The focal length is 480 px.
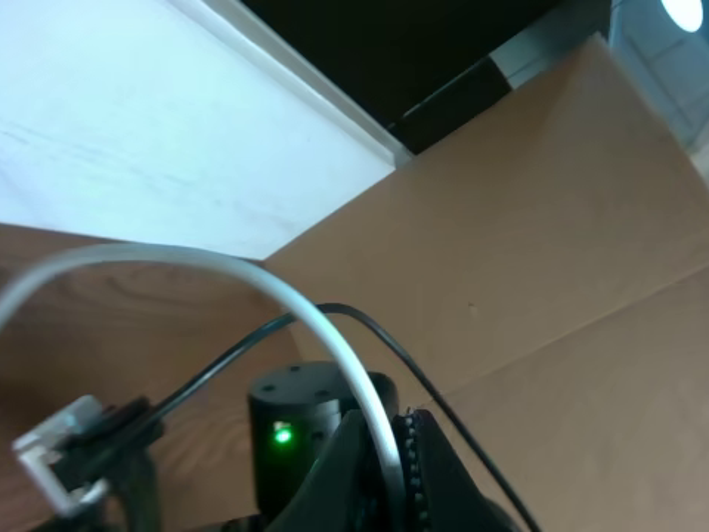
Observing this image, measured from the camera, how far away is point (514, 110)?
80.8 centimetres

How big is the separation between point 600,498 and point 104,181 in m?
0.845

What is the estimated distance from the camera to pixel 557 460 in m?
0.760

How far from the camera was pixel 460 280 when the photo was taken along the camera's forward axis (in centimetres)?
84.1

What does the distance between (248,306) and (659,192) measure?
72.9 centimetres

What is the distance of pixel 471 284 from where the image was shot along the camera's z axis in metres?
0.831

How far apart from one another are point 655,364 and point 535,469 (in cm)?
25.7

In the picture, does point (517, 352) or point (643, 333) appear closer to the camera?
point (643, 333)

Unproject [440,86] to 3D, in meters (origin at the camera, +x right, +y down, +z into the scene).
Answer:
(0.150, -0.310, 0.818)

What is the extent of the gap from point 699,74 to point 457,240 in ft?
9.784

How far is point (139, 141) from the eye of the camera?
1.850 ft

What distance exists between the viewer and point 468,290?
0.834 metres

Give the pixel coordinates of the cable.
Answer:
(213, 259)

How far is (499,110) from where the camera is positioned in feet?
2.694

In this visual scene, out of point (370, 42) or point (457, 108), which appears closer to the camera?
point (370, 42)

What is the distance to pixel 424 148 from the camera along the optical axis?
0.885 metres

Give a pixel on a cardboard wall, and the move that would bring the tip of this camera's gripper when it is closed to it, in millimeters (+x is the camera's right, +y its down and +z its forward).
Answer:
(578, 251), offset (358, -57, 659)

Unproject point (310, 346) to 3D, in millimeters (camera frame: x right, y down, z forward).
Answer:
(-85, 161, 972)

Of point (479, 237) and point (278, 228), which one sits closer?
point (479, 237)
